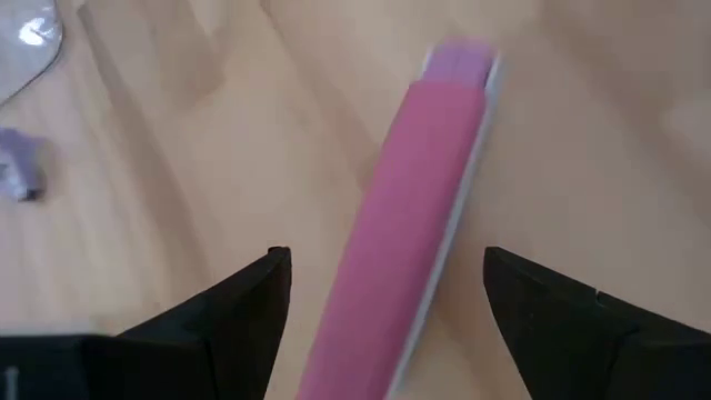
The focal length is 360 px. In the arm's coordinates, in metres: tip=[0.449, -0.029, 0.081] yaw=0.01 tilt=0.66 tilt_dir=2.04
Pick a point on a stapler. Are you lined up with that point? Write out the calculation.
Stapler: at (411, 222)
Where the gripper would land if lowered vertically: (403, 268)
Error right in the picture ≈ 0.003 m
Error up in the picture ≈ 0.016 m
Picture right, in the arm's axes = (cos(yaw), sin(yaw)) = (cos(0.01), sin(0.01)) = (1.000, 0.010)
Picture up, in the arm's axes = (-sin(yaw), cos(yaw)) = (-0.010, 1.000)
Move = error right × picture right + error up × picture up = 0.003 × (1.000, 0.010) + 0.016 × (-0.010, 1.000) = (0.003, 0.016) m
Target = tip + move = (0.449, -0.029) + (0.003, 0.016) = (0.452, -0.013) m
Distance to move = √(0.003² + 0.016²) = 0.016 m
Lined up (within 0.02 m)? 0.016 < 0.02, so yes
